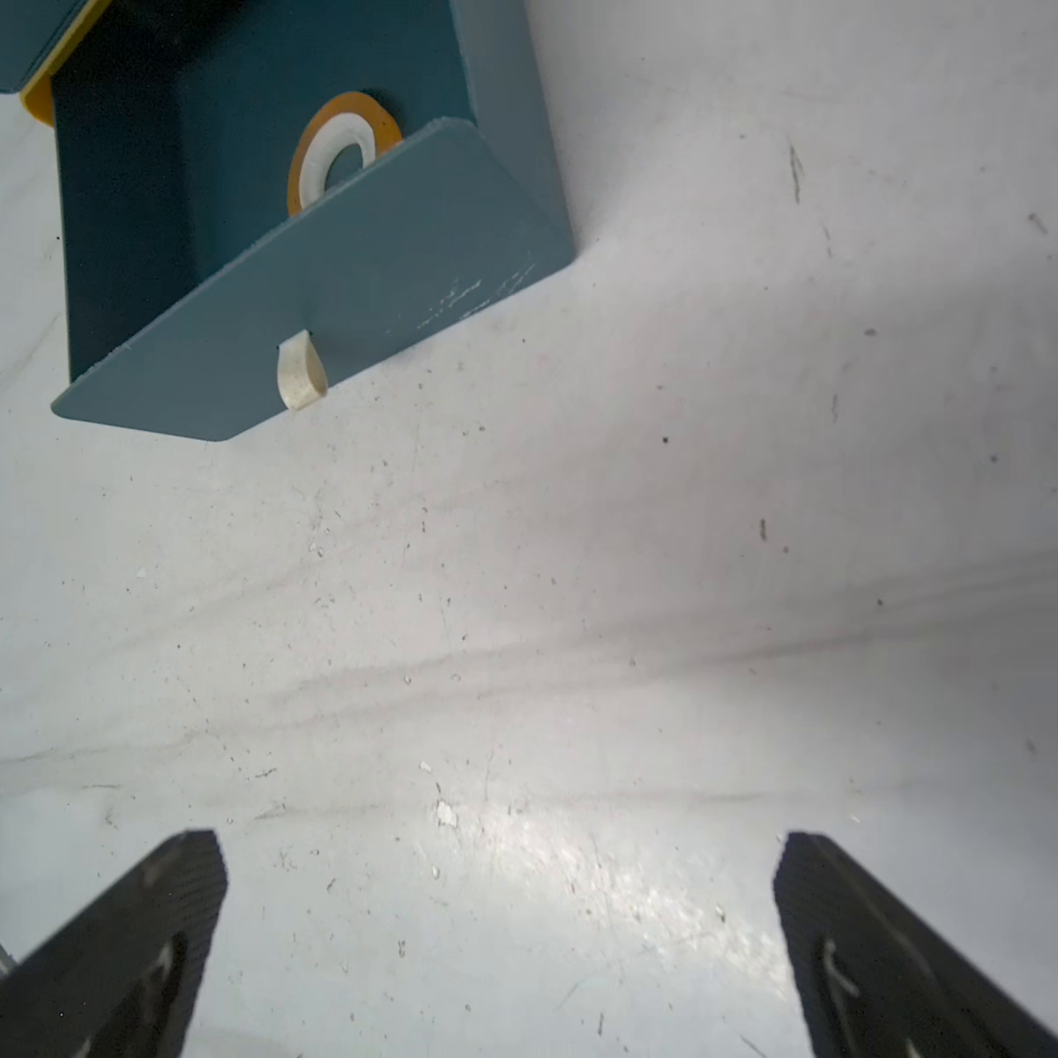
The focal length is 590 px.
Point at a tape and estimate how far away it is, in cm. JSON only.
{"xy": [353, 122], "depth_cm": 22.2}
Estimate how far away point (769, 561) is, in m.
0.149
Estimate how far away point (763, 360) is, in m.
0.153
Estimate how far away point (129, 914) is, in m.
0.076
